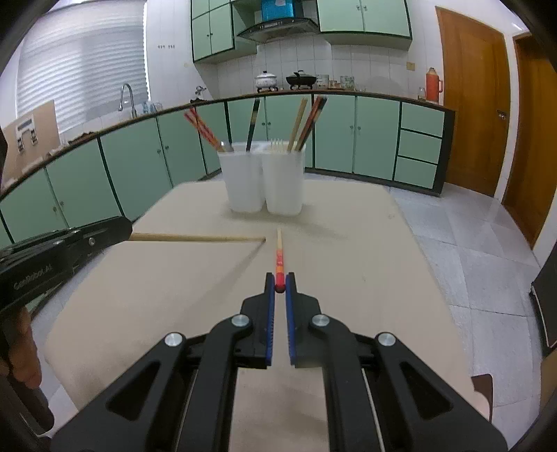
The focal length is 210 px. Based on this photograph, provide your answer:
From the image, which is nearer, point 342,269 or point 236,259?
point 342,269

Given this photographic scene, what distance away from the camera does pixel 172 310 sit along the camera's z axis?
0.746 ft

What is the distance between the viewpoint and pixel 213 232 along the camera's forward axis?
363mm

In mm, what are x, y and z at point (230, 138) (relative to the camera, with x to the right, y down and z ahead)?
(-533, -962, 2138)

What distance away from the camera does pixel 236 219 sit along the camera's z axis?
1.286ft

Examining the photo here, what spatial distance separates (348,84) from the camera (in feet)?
4.661

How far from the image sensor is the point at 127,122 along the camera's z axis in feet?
3.515

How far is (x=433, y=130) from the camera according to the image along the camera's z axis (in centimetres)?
121.2

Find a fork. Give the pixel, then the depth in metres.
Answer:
(277, 143), 0.378 metres

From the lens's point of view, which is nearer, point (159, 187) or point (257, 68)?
point (159, 187)

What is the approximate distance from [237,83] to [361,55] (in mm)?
1541

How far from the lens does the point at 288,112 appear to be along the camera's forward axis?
1.713m

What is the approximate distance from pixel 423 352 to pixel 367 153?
5.686 feet

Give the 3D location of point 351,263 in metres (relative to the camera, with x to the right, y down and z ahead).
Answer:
(0.099, 0.050, 0.281)

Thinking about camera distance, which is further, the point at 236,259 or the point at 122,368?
the point at 236,259

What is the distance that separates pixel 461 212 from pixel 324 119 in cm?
140.5

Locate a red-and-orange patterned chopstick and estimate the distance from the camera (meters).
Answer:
(279, 259), 0.148 meters

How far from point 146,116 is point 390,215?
1649mm

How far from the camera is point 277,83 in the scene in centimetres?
204.6
